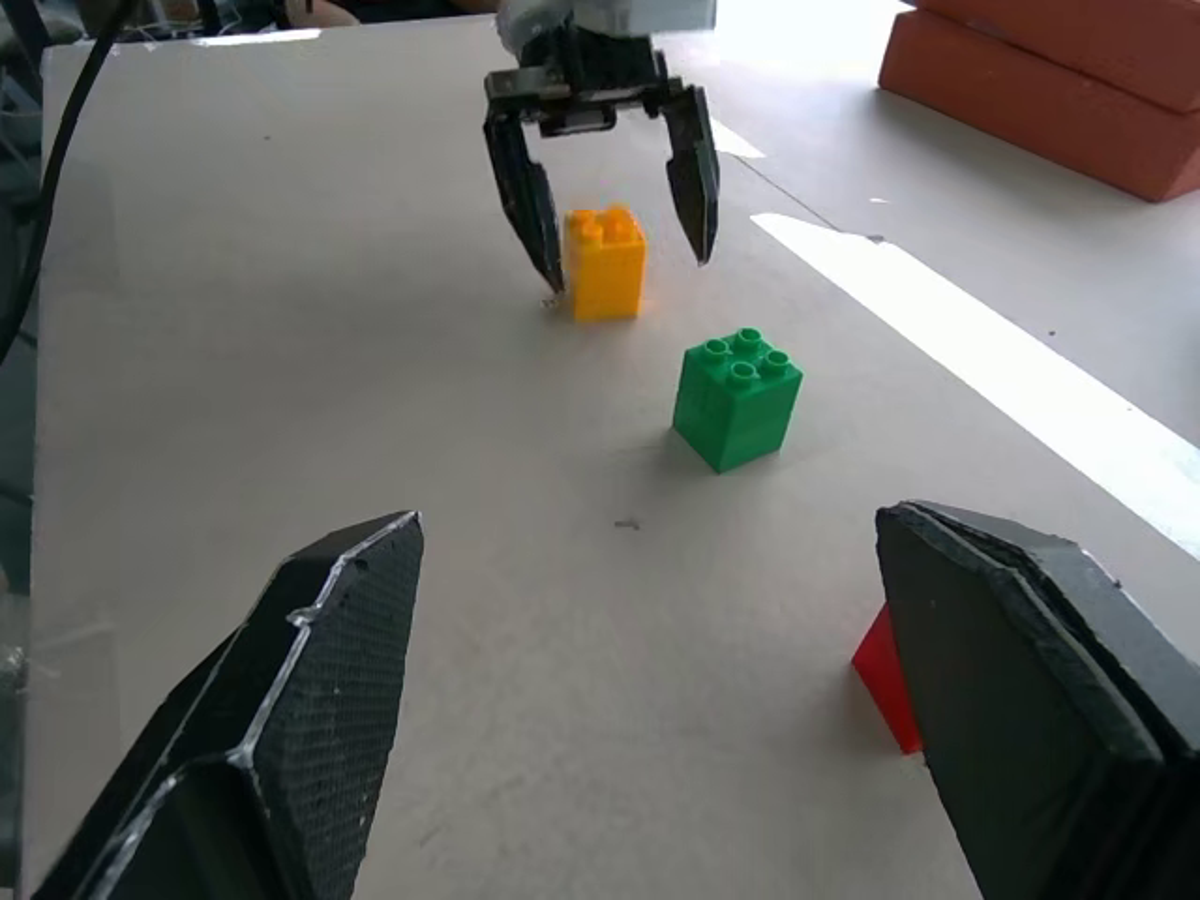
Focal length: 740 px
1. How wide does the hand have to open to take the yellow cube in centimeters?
About 3.3cm across.
